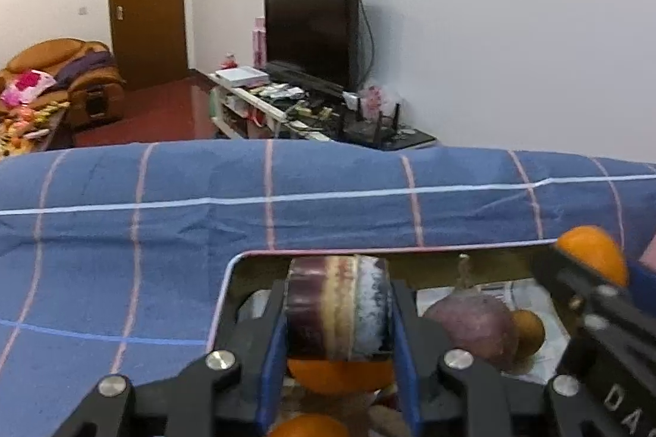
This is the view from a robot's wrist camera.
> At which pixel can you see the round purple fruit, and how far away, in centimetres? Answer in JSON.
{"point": [473, 325], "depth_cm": 14.1}
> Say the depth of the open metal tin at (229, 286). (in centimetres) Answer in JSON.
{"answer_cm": 16.1}
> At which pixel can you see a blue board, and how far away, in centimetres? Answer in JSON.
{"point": null, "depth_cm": null}
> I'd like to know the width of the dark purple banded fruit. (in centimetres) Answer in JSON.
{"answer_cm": 2.8}
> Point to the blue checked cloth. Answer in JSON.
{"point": [110, 222]}
